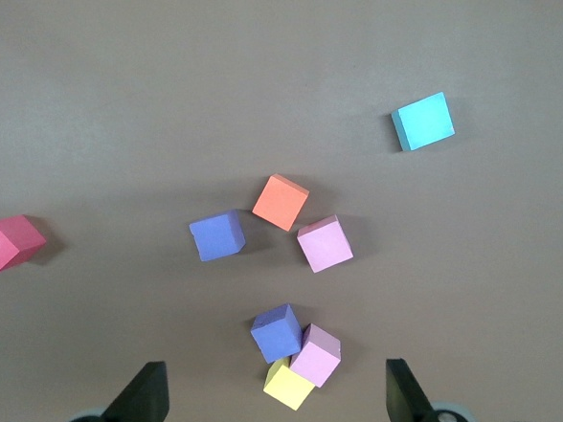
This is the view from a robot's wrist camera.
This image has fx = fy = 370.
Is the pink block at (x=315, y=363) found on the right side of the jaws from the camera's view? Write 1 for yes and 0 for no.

1

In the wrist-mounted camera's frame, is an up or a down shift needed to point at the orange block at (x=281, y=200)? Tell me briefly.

Up from the camera's view.

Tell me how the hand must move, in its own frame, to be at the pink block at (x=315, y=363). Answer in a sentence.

Move 3.5 centimetres right, 19.2 centimetres down and 39.1 centimetres forward.

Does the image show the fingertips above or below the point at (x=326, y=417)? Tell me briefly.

The fingertips appear above the point at (x=326, y=417) in the image.

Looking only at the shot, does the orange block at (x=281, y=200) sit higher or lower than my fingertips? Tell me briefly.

The orange block at (x=281, y=200) is higher in the shot.

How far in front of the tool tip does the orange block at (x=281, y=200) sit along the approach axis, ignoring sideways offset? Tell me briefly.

The orange block at (x=281, y=200): 36.6 centimetres.

